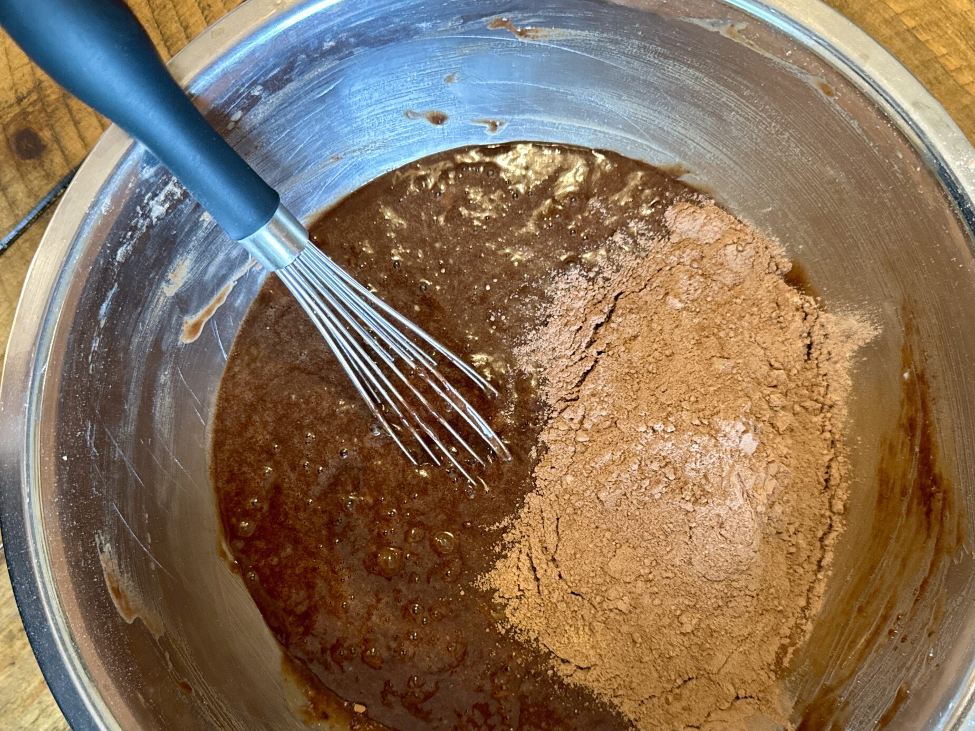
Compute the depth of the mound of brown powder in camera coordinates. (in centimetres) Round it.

~30 cm

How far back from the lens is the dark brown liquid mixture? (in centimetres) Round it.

~32 cm

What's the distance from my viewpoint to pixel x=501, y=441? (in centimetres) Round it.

~32 cm

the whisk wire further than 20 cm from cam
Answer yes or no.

yes

